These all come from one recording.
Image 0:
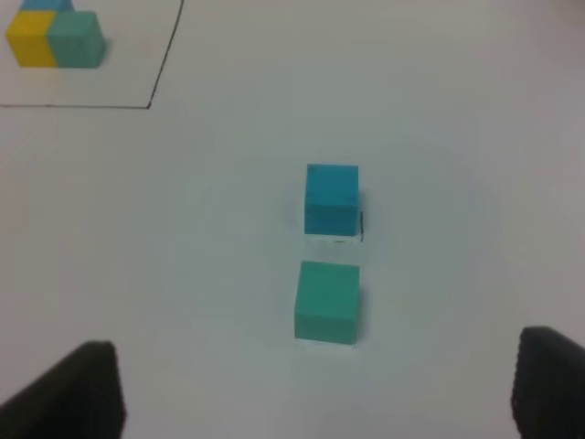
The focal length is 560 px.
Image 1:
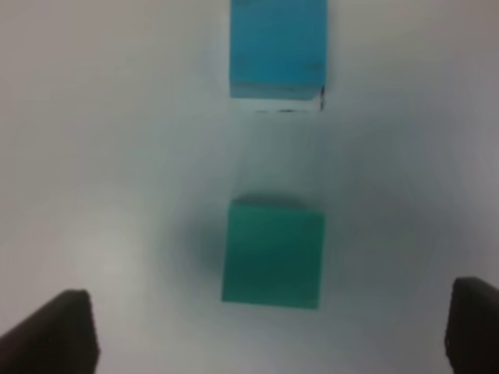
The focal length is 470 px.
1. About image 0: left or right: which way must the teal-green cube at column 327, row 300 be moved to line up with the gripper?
Left
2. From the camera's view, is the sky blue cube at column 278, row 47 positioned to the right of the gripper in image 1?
Yes
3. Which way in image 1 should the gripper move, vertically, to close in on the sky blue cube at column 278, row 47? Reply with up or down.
Up
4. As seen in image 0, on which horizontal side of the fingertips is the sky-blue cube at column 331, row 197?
Right
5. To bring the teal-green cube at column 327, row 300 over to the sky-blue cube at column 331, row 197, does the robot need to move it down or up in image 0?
Up
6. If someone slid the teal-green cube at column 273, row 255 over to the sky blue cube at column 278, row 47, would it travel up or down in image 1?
Up
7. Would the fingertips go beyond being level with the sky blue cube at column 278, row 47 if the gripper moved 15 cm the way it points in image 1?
Yes
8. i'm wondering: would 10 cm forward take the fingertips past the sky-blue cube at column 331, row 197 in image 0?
No
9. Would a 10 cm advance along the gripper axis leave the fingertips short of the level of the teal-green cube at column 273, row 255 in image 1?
No
